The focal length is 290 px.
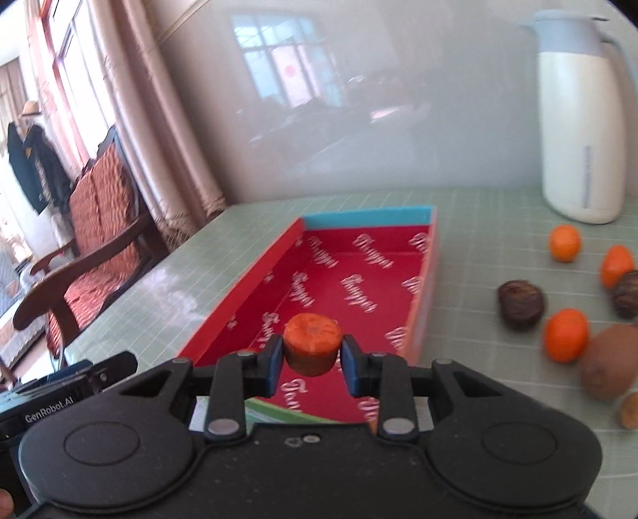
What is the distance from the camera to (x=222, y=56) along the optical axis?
0.519 m

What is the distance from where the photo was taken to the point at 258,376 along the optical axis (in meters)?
0.089

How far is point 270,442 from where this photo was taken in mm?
52

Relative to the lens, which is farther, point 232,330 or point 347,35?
point 347,35

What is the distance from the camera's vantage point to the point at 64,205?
1.578m

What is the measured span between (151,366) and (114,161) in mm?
825

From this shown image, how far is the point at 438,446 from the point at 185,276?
49.2cm

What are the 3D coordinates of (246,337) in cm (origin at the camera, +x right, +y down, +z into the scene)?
(-6.6, 6.7, 28.9)

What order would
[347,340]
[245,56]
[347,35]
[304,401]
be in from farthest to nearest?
[245,56] → [347,35] → [304,401] → [347,340]

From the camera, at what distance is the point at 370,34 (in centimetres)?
36.6

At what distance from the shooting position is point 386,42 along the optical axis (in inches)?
14.31

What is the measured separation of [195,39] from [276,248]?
24.25 inches

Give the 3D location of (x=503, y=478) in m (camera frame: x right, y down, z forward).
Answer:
(0.035, 0.037, 0.035)

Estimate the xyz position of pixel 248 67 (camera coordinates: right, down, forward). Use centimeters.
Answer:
(-13.5, -43.2, 51.3)

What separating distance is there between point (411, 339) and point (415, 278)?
12.6 centimetres

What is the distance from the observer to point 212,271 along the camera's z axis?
45.5 centimetres

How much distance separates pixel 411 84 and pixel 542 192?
0.266 meters

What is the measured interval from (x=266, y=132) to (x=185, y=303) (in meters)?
0.412

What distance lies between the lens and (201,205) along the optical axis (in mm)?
766

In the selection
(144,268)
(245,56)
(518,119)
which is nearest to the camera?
(518,119)

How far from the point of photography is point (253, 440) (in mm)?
53

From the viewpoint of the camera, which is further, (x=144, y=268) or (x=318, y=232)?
(x=144, y=268)

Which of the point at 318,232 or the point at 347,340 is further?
the point at 318,232
